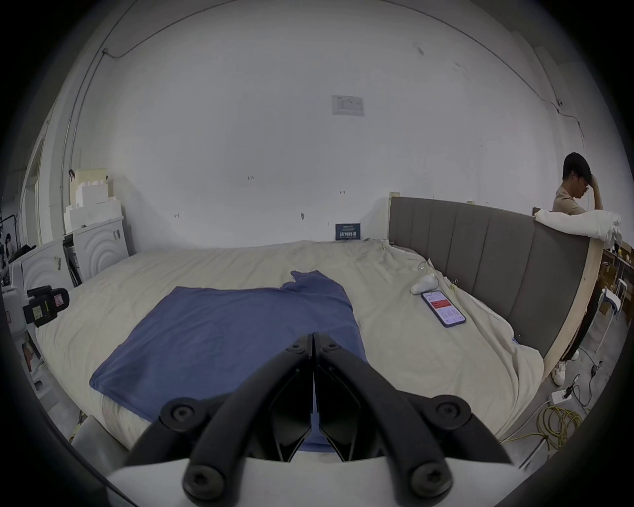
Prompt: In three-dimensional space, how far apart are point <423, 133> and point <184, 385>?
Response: 178.7 centimeters

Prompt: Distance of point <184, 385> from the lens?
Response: 24.7 centimeters

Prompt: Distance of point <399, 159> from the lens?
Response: 114.5 centimeters

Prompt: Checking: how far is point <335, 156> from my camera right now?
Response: 112.6 centimeters

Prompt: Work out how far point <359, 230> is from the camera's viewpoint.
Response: 128.5 centimeters

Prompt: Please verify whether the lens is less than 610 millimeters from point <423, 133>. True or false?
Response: False

